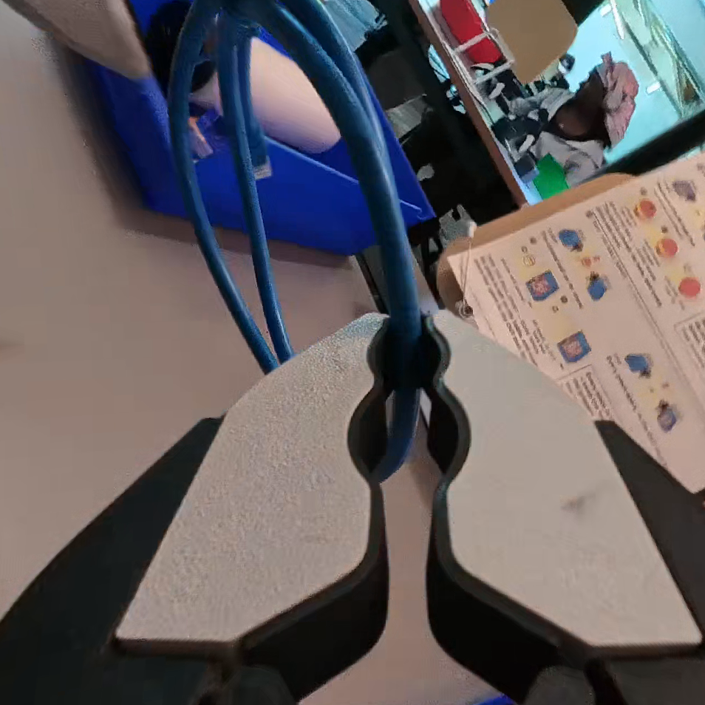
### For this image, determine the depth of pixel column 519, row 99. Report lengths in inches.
91.3 inches

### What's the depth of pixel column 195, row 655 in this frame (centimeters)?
6.5 centimeters

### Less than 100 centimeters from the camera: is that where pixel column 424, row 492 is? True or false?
true

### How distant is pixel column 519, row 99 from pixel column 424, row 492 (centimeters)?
219.6 centimeters

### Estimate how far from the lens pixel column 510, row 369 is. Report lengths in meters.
0.105 meters

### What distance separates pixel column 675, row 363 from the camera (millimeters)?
514 millimeters

